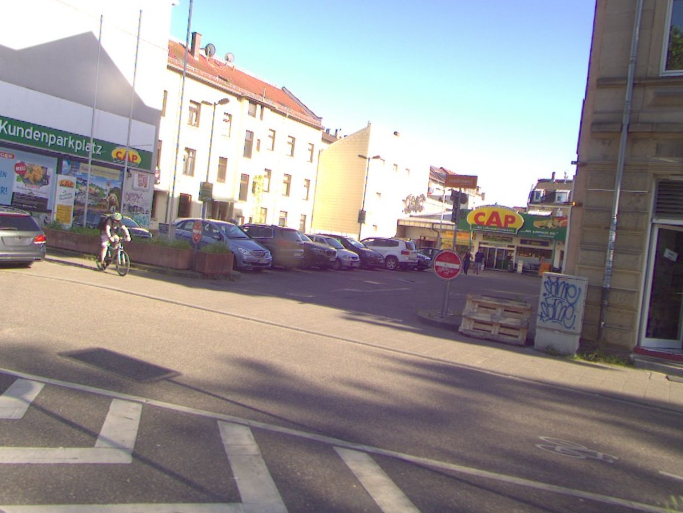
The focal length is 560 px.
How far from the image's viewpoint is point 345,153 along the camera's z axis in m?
55.0

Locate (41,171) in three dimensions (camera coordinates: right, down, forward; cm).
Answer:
(-1477, -400, 2806)

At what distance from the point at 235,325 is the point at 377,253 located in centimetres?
2008

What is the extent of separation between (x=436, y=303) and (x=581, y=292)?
7.53 metres

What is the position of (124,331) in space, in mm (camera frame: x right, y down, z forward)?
(-3224, 1064, 8448)

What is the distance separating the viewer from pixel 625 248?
10.0 metres

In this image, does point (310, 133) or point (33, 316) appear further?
point (310, 133)

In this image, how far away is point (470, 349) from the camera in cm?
1017

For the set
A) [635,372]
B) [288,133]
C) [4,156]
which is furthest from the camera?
[288,133]

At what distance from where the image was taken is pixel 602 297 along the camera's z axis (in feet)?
33.3

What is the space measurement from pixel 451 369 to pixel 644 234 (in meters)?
4.44

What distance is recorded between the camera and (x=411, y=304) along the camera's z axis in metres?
16.4

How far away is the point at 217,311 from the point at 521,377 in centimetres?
633

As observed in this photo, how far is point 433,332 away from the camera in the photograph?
11.7 m

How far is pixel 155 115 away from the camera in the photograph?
33511 mm

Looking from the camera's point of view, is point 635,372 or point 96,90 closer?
point 635,372

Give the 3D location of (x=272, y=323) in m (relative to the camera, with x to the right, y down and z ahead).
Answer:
(-1.34, 1.26, 11.02)

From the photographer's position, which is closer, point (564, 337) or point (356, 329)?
point (564, 337)

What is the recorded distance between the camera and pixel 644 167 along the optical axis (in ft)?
32.4

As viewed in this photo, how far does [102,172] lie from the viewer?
30923mm

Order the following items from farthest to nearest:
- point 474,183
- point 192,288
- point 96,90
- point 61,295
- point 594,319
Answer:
point 96,90, point 192,288, point 474,183, point 61,295, point 594,319

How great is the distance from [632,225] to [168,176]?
3639 cm

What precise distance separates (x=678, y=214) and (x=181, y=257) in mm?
12419
